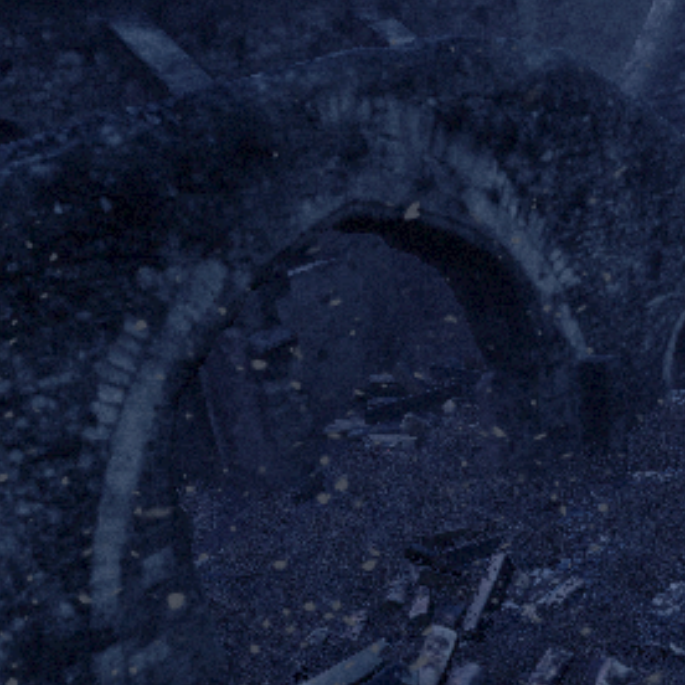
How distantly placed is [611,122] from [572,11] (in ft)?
32.4

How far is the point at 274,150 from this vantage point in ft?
21.2

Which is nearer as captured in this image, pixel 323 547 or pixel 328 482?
pixel 323 547

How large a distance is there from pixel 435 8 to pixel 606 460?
8546 mm

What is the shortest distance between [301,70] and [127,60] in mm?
4152

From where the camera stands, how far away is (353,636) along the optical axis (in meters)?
6.61

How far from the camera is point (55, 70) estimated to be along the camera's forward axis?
965 cm

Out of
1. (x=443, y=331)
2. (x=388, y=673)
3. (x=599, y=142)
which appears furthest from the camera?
(x=443, y=331)

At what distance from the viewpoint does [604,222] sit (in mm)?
9385

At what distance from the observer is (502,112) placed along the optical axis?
26.8 ft

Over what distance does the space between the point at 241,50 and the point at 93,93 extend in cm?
247

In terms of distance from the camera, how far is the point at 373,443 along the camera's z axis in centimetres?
1118

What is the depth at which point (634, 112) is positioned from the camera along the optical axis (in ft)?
31.3

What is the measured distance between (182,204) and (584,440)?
5.60m

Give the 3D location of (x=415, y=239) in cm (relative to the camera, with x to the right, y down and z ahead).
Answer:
(64, -89, 801)

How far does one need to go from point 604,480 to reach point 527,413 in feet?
4.17

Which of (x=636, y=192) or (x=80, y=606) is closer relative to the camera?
(x=80, y=606)

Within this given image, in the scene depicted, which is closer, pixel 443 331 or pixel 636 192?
pixel 636 192

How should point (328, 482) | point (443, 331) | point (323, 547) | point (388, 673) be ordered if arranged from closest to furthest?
point (388, 673) → point (323, 547) → point (328, 482) → point (443, 331)

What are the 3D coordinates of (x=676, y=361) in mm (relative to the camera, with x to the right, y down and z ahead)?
(4525, 397, 11881)

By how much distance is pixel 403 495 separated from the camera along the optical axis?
9.30 meters

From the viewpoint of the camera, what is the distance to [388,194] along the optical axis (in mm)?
7284

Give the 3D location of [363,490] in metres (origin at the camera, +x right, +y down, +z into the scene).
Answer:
(0.24, 1.88, 9.81)
